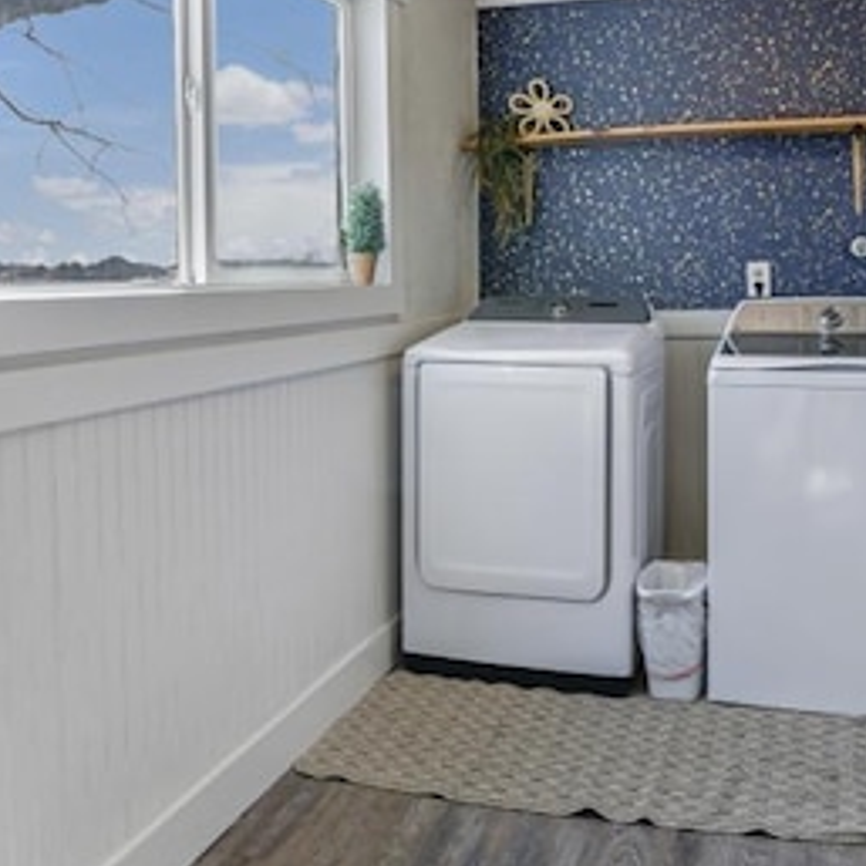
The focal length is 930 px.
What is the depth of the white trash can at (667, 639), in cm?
249.2
